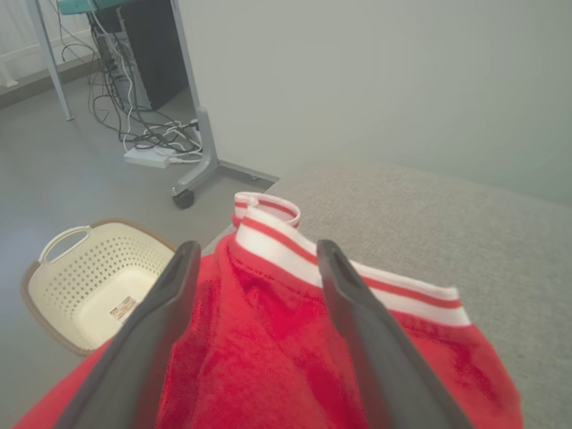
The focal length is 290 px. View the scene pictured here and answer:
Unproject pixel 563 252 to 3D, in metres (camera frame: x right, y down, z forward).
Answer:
(0.218, 0.030, 0.241)

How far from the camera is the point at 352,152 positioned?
2.199ft

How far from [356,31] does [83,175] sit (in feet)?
3.286

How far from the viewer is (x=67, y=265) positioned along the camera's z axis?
570 mm

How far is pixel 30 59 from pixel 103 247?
192.0cm

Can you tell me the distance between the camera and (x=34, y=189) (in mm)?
958

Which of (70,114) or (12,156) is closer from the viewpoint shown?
(12,156)

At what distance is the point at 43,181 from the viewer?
0.992 metres

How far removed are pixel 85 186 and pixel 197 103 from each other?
1.672 ft

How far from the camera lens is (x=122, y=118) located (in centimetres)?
132.6

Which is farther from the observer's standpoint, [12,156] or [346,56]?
[12,156]

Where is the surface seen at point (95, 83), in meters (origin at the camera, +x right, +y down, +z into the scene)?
(-1.060, -0.734, 1.528)

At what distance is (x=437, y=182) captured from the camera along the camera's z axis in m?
0.328

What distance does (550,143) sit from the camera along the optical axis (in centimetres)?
47.5

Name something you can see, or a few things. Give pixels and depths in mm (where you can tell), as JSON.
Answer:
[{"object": "basket", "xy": [86, 286], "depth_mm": 599}, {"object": "garment", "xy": [264, 339]}]

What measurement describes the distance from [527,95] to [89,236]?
820mm

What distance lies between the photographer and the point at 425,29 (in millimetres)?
463

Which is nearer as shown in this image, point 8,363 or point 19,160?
point 8,363
